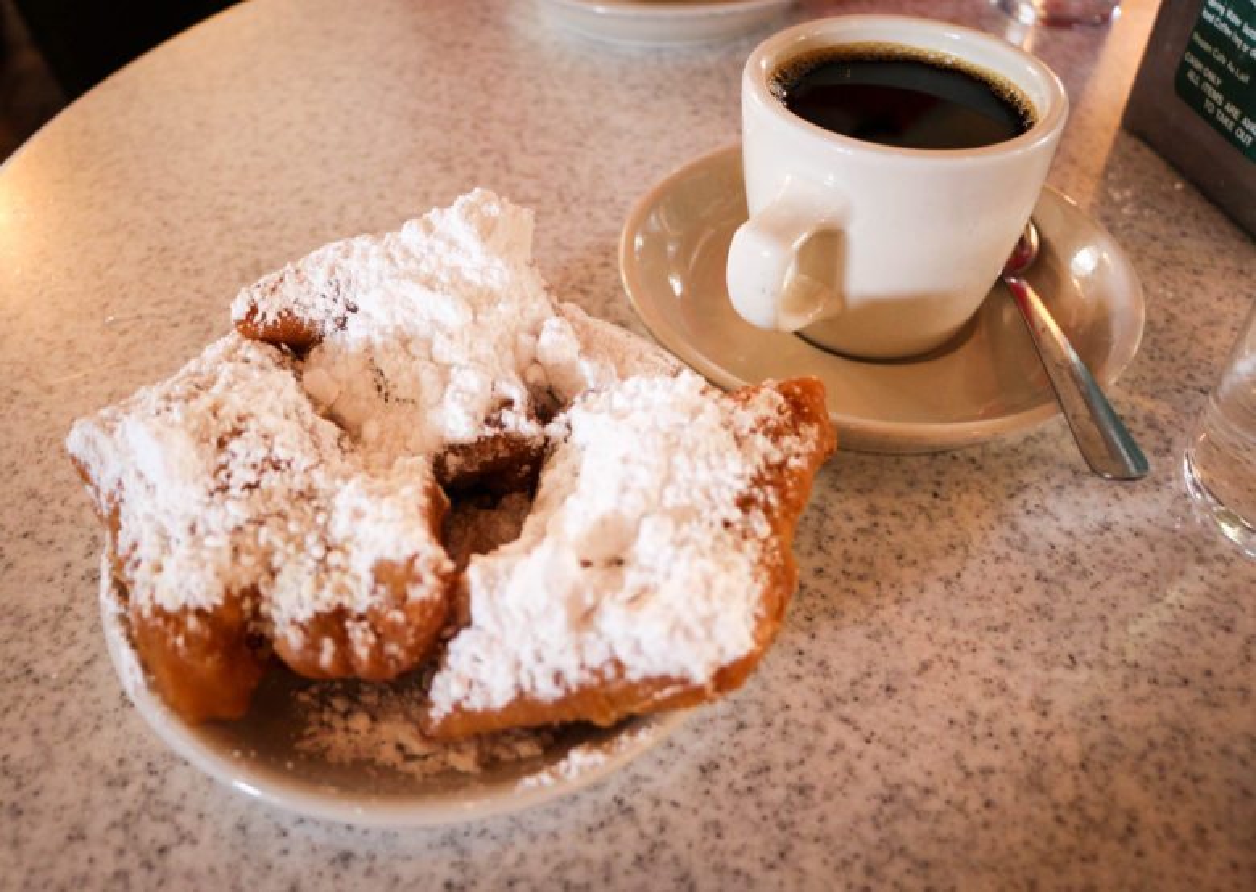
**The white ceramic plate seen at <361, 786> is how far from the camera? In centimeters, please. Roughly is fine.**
30 centimeters.

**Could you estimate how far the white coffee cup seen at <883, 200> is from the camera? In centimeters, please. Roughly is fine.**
38 centimeters.

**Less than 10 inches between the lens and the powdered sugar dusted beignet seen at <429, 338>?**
Nope.

